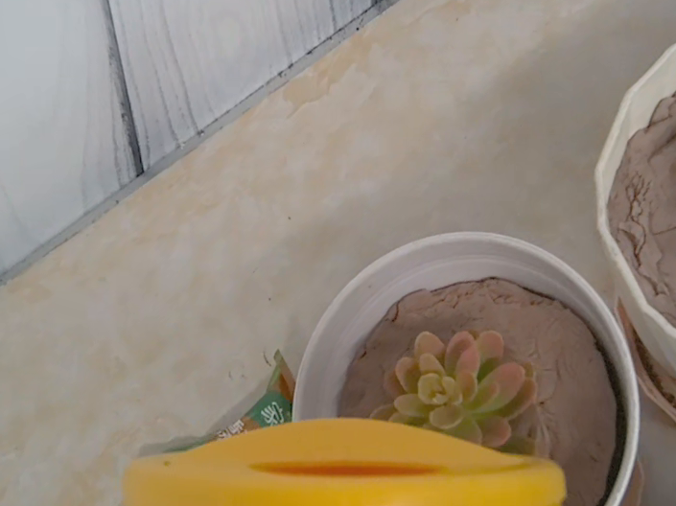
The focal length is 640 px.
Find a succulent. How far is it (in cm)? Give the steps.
Pixel: (462, 389)
Edges: (396, 365), (535, 401)
Apparent size = √((535 − 396)² + (401 − 365)²) = 144 px
Physical size ≈ 5.5 cm
Depth = focal length × physical size ÷ apparent size = 640 × 5.5 ÷ 144 = 24.4 cm
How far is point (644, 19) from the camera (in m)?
0.38
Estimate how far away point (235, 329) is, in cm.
43.0
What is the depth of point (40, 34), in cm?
40.5
